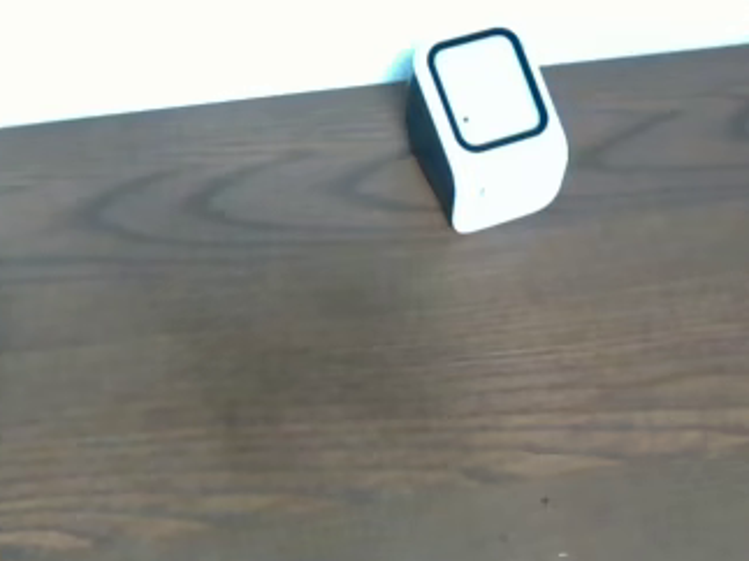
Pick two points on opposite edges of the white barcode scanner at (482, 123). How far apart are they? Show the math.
True size ~ 13.3 cm
Edges: (454, 38), (514, 216)
Size in pixels = sqrt((514 - 454)**2 + (216 - 38)**2) = 188 px
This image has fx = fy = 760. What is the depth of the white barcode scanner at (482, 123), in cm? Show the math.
Distance = focal length * true size / size in pixels = 760 * 13.3 / 188 = 53.8 cm
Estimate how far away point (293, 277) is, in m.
0.56
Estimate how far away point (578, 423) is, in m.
0.51
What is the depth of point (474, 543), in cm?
47.6
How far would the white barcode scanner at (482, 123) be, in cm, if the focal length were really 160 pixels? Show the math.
Distance = focal length * true size / size in pixels = 160 * 13.3 / 188 = 11.3 cm
